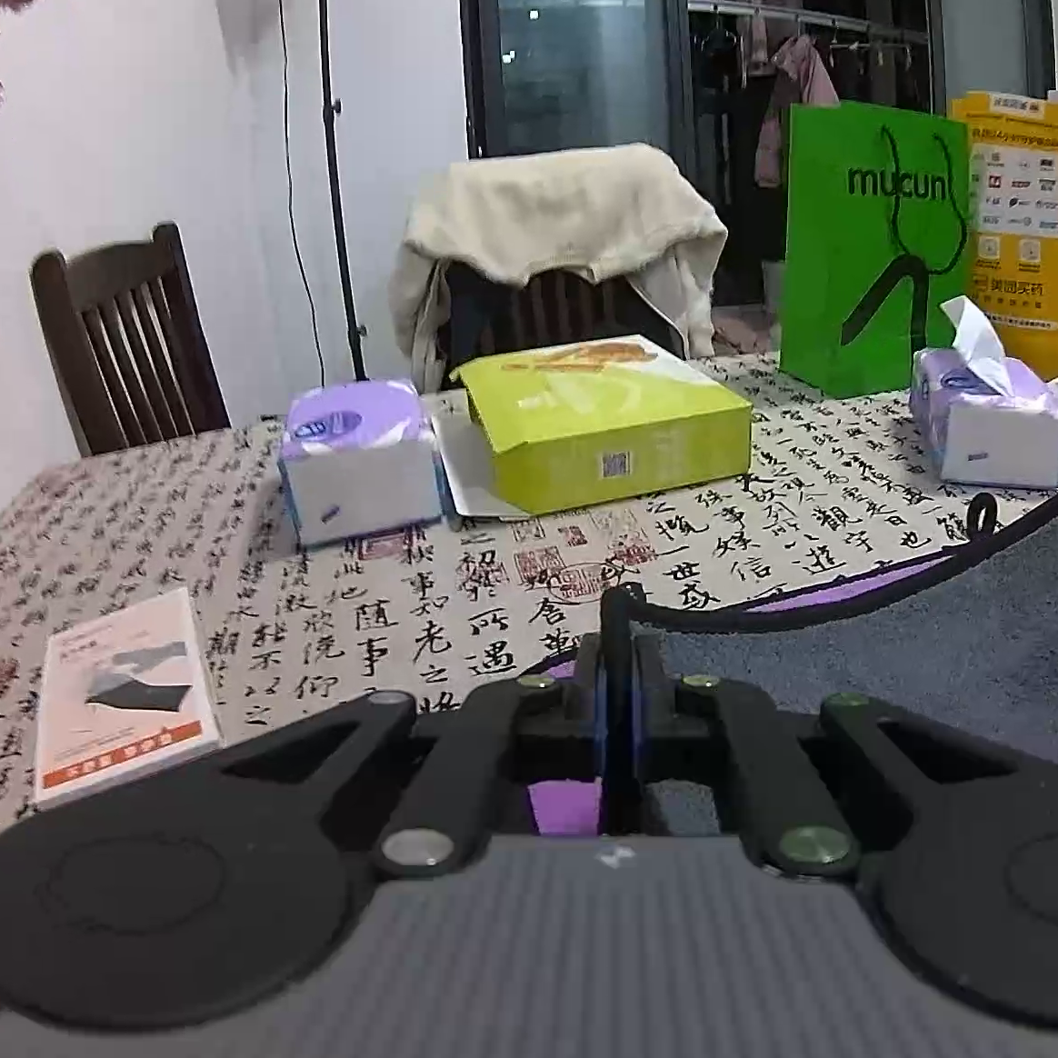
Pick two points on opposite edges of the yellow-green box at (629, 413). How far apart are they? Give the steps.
True size ≈ 17.2 cm
Opposite edges: (487, 440), (736, 394)
Size in the image = sqrt((736 - 487)^2 + (440 - 394)^2) = 253 px
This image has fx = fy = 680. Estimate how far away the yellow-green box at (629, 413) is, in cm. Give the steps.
Distance from the camera = focal length * true size / size in the image = 680 * 17.2 / 253 = 46.2 cm
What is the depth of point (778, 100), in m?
2.731
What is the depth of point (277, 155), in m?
1.383
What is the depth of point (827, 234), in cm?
55.9
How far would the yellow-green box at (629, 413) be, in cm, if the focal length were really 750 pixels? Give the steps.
Distance from the camera = focal length * true size / size in the image = 750 * 17.2 / 253 = 51.0 cm
